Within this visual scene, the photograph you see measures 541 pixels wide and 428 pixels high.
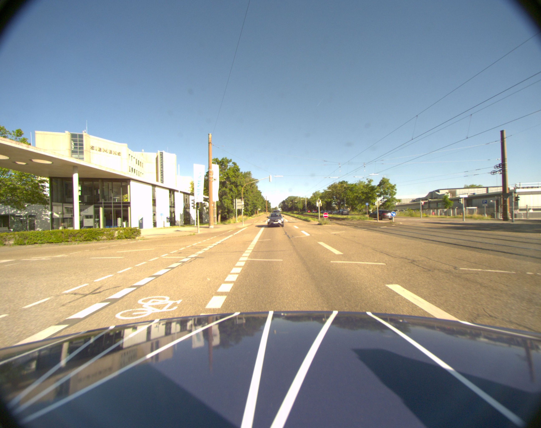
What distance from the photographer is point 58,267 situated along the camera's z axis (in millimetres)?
7027

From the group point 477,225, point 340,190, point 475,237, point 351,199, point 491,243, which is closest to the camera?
point 491,243

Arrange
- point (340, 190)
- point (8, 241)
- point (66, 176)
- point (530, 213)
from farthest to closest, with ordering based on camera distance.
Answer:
1. point (340, 190)
2. point (530, 213)
3. point (66, 176)
4. point (8, 241)

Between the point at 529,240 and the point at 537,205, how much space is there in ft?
155

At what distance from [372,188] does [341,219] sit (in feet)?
84.8

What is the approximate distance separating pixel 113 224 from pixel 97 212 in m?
4.85

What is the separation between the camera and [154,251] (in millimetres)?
9378

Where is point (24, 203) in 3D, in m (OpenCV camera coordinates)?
(-38.41, -1.89, 29.56)

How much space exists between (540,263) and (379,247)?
4.38m

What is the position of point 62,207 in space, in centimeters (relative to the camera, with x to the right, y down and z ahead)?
(-3010, -129, 2739)

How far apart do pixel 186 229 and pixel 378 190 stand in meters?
47.0

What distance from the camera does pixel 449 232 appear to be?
13.6 m

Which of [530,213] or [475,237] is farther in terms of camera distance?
[530,213]

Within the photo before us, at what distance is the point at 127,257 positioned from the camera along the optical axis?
8387 millimetres

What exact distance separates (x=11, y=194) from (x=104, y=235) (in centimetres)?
3103

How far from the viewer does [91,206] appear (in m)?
27.6

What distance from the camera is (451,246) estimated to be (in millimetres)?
8711

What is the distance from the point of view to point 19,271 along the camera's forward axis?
6.70 meters

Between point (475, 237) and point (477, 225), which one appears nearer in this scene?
point (475, 237)

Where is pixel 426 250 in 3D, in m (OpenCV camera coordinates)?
(6.45, 1.41, 7.91)

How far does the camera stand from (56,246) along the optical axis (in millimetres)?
12696

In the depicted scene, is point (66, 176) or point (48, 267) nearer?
point (48, 267)

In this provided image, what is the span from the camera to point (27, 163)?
64.6 ft
